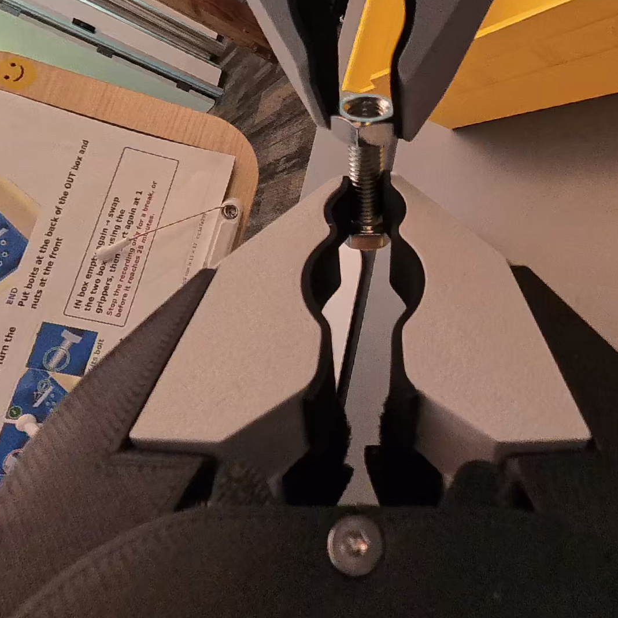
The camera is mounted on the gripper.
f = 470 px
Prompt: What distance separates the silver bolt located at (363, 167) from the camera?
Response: 120 millimetres.

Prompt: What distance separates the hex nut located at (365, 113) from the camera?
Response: 114 millimetres.

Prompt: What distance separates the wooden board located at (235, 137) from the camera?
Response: 366 millimetres.

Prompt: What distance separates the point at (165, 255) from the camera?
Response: 352 millimetres.

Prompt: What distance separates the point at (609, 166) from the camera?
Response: 238 millimetres.

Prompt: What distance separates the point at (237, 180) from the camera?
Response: 362 millimetres.

